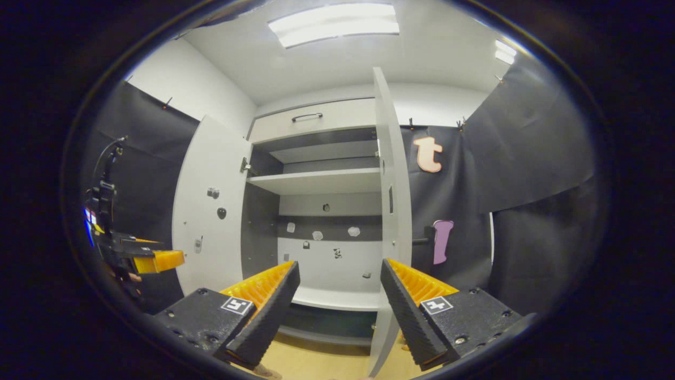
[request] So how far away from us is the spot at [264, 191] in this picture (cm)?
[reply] It's 64.2 cm away.
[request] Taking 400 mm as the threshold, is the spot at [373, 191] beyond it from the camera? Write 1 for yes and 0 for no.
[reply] 1
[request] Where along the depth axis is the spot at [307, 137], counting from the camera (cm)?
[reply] Estimated at 55.8 cm.
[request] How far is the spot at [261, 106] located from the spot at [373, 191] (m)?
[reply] Around 2.267 m, point to point.
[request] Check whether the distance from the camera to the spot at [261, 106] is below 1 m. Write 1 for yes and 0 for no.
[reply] 0
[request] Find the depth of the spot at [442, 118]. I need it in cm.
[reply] Somewhere near 112.3 cm.
